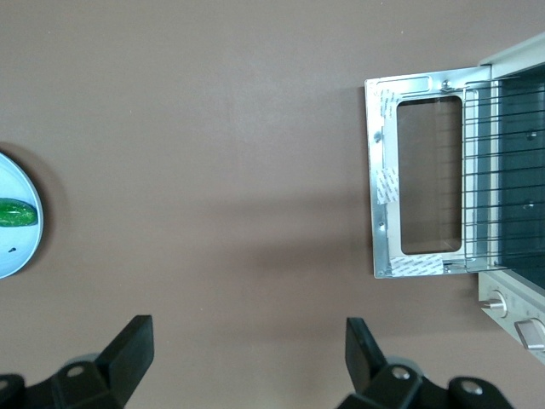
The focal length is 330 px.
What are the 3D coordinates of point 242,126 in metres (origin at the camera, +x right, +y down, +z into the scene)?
(-0.052, -0.120, 0.500)

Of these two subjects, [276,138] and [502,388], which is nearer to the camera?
[276,138]

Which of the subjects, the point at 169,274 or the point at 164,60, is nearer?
the point at 164,60

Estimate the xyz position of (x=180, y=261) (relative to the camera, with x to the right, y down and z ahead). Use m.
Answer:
(-0.158, 0.093, 0.542)

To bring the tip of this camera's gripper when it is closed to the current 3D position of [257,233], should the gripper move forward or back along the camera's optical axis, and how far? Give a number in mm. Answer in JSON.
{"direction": "forward", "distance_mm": 374}

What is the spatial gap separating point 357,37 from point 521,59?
207 millimetres

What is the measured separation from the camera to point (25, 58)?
49.4cm

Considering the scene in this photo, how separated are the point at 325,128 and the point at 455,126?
7.62 inches

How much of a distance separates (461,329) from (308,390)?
0.923 ft

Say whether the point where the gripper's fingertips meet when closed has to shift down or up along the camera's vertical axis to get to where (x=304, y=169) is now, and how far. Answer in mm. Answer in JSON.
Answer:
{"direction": "up", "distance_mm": 109}

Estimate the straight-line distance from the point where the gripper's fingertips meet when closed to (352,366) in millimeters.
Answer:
49

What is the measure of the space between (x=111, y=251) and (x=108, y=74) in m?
0.281

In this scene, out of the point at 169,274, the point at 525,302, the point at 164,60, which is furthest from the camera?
the point at 169,274

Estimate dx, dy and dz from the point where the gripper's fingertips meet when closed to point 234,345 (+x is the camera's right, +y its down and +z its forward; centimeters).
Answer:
(-6.2, 19.0, 41.1)

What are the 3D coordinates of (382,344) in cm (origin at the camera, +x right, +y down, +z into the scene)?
(18.1, 23.8, 55.6)

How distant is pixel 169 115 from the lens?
0.501 metres

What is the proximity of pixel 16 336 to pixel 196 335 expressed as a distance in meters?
0.325

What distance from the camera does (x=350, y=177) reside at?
509 mm

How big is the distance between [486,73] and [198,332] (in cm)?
58.7

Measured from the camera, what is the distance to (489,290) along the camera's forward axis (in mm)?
475

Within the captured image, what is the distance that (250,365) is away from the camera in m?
0.572

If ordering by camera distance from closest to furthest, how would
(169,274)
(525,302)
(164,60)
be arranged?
1. (525,302)
2. (164,60)
3. (169,274)

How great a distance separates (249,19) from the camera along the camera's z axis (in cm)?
47.3

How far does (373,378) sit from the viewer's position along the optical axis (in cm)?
9.6

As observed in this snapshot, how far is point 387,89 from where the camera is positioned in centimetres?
44.6

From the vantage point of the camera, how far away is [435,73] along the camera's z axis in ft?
1.444
